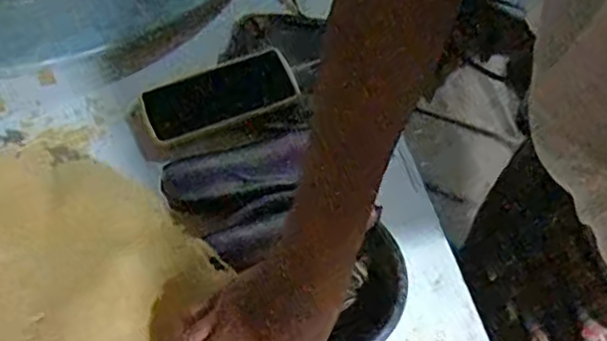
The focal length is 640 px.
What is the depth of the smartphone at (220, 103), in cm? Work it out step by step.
Opposite edges: (145, 125), (293, 71)
Physical size across the line of sight ≈ 17.5 cm
Size in pixels = √((293 - 145)² + (125 - 71)²) = 158 px
Distance from the camera = focal length · physical size / size in pixels = 640 · 17.5 / 158 = 70.9 cm
